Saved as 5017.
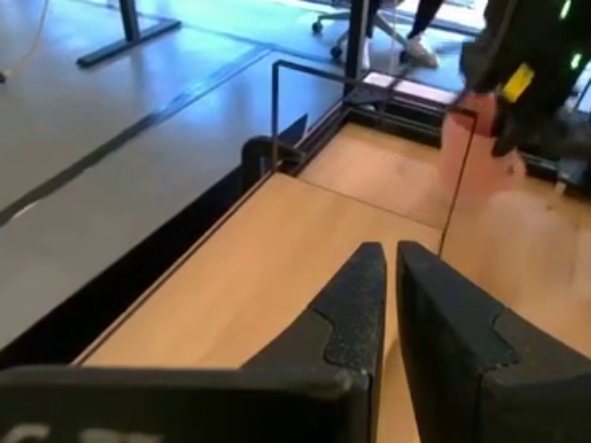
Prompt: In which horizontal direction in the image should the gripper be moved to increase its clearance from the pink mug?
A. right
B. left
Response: B. left

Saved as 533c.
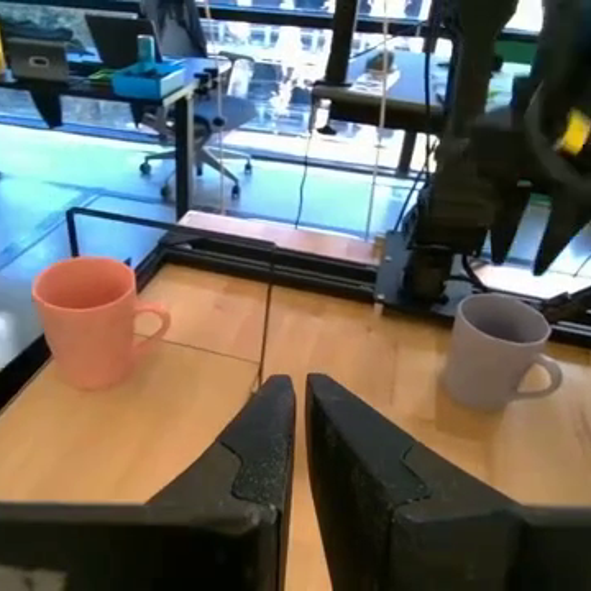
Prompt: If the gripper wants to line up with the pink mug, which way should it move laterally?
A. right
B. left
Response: B. left

